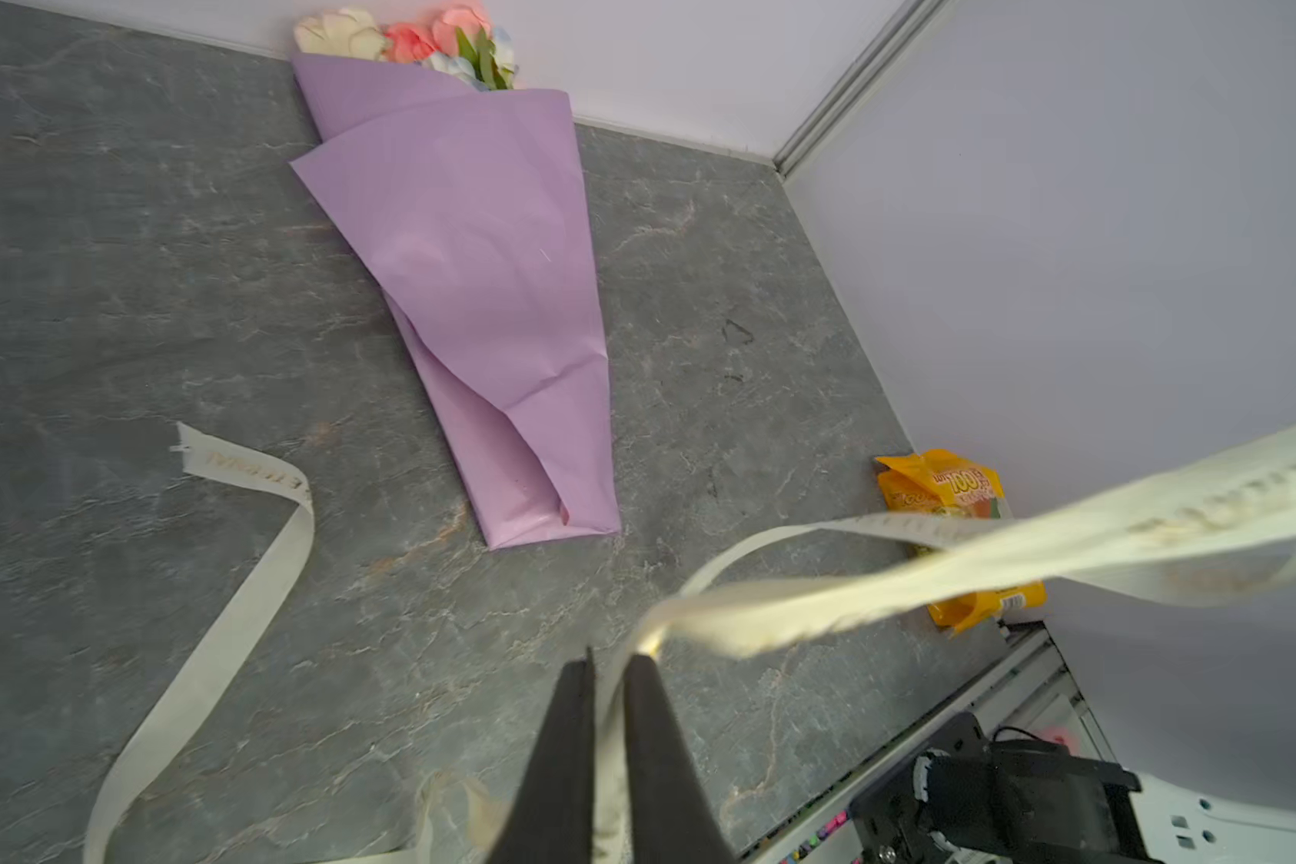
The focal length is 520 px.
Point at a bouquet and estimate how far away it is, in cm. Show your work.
Position in the image: (442, 174)
Opposite edges: (414, 21), (496, 548)
Size in the image = √((496 − 414)² + (548 − 21)²) = 533 px
Actual size ≈ 48.2 cm
Distance from the camera = focal length × actual size ÷ size in the image = 520 × 48.2 ÷ 533 = 47.0 cm
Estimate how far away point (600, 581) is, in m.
0.416
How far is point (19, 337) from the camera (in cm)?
31.7
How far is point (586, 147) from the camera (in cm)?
64.3
